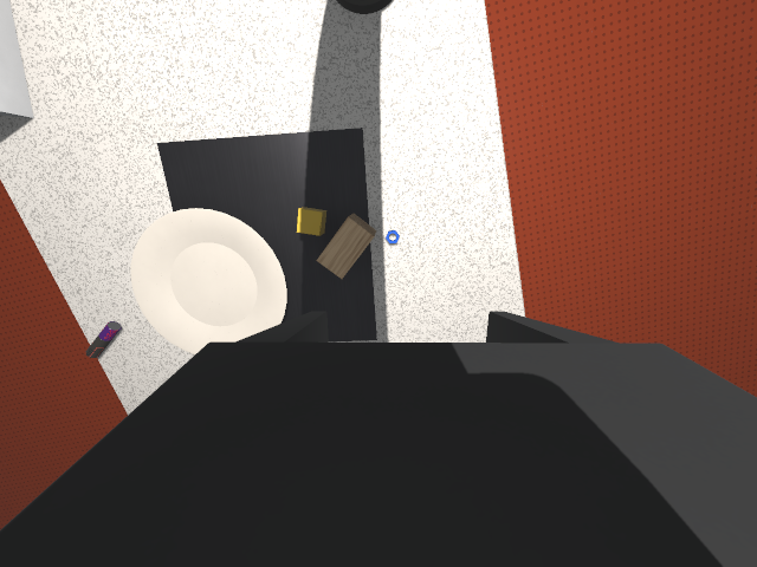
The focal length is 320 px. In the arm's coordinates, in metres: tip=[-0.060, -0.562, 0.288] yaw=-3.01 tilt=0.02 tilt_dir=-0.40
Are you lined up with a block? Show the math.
Block: at (347, 246)
Where the gripper would land: (396, 233)
Offset right in the image ≈ -0.059 m
Offset up in the image ≈ -0.008 m
Image right, in the arm's axes = (cos(yaw), sin(yaw)) = (cos(-3.01), sin(-3.01)) = (-0.991, -0.131)
Image up, in the arm's axes = (-sin(yaw), cos(yaw)) = (0.131, -0.991)
Move = offset right · image right + offset up · image up = -0.059 · (-0.991, -0.131) + (-0.008) · (0.131, -0.991) = (0.057, 0.016) m
Goal = tip + move = (-0.060, -0.562) + (0.057, 0.016) = (-0.003, -0.546) m
Distance to move = √(0.057² + 0.016²) = 0.059 m
Lined up (within 0.02 m)? 0.059 ≥ 0.02, so no
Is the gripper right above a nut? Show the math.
Nut: at (389, 233)
Where the gripper would land: (396, 233)
Offset right in the image ≈ -0.009 m
Offset up in the image ≈ 0.000 m
Image right, in the arm's axes = (cos(yaw), sin(yaw)) = (cos(-3.01), sin(-3.01)) = (-0.991, -0.131)
Image up, in the arm's axes = (-sin(yaw), cos(yaw)) = (0.131, -0.991)
Move = offset right · image right + offset up · image up = -0.009 · (-0.991, -0.131) + 0.000 · (0.131, -0.991) = (0.009, 0.001) m
Goal = tip + move = (-0.060, -0.562) + (0.009, 0.001) = (-0.051, -0.561) m
Distance to move = √(0.009² + 0.001²) = 0.009 m
Lined up (within 0.02 m)? 0.009 < 0.02, so yes
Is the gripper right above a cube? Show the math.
Cube: at (311, 221)
Where the gripper would land: (396, 233)
Offset right in the image ≈ -0.106 m
Offset up in the image ≈ 0.018 m
Image right, in the arm's axes = (cos(yaw), sin(yaw)) = (cos(-3.01), sin(-3.01)) = (-0.991, -0.131)
Image up, in the arm's axes = (-sin(yaw), cos(yaw)) = (0.131, -0.991)
Move = offset right · image right + offset up · image up = -0.106 · (-0.991, -0.131) + 0.018 · (0.131, -0.991) = (0.107, -0.004) m
Goal = tip + move = (-0.060, -0.562) + (0.107, -0.004) = (0.047, -0.566) m
Distance to move = √(0.107² + (-0.004)²) = 0.107 m
Lined up (within 0.02 m)? 0.107 ≥ 0.02, so no
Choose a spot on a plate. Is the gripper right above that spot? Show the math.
Plate: at (206, 279)
Where the gripper would land: (396, 233)
Offset right in the image ≈ -0.268 m
Offset up in the image ≈ -0.065 m
Image right, in the arm's axes = (cos(yaw), sin(yaw)) = (cos(-3.01), sin(-3.01)) = (-0.991, -0.131)
Image up, in the arm's axes = (-sin(yaw), cos(yaw)) = (0.131, -0.991)
Move = offset right · image right + offset up · image up = -0.268 · (-0.991, -0.131) + (-0.065) · (0.131, -0.991) = (0.257, 0.100) m
Goal = tip + move = (-0.060, -0.562) + (0.257, 0.100) = (0.197, -0.462) m
Distance to move = √(0.257² + 0.100²) = 0.276 m
Lined up (within 0.02 m)? 0.276 ≥ 0.02, so no
